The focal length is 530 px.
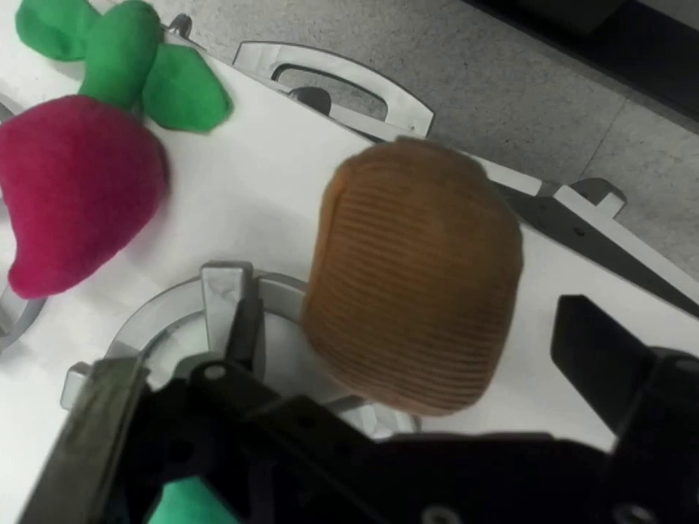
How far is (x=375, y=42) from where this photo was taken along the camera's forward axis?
26.63 inches

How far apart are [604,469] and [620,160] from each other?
65.0 centimetres

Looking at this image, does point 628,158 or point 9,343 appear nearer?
point 9,343

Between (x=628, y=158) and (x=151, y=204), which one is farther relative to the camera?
(x=628, y=158)

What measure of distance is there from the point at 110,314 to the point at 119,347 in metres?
0.022

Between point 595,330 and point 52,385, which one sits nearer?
point 595,330

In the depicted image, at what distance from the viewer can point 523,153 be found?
2.173 ft

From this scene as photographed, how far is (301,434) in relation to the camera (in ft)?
0.287

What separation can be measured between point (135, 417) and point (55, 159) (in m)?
0.117

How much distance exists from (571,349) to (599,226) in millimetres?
156

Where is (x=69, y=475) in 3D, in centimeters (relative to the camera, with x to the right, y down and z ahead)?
(-4.4, 3.4, 8.2)

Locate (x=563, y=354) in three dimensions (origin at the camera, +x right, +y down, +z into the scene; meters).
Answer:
(0.063, 0.027, 0.161)

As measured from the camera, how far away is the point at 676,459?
85 mm

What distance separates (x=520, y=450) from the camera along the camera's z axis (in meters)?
0.096

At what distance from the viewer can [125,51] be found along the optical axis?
0.658 ft

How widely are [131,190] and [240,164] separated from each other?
0.148 feet

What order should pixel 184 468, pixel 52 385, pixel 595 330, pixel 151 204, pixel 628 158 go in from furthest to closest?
pixel 628 158 → pixel 52 385 → pixel 151 204 → pixel 595 330 → pixel 184 468

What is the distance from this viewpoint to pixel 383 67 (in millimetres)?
678

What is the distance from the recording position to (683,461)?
0.279 ft

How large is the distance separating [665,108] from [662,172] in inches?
2.85

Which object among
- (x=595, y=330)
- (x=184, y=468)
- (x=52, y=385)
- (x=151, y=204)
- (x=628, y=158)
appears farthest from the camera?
(x=628, y=158)

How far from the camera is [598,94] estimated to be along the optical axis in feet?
2.115

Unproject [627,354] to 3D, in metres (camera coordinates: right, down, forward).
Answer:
(0.066, 0.022, 0.131)
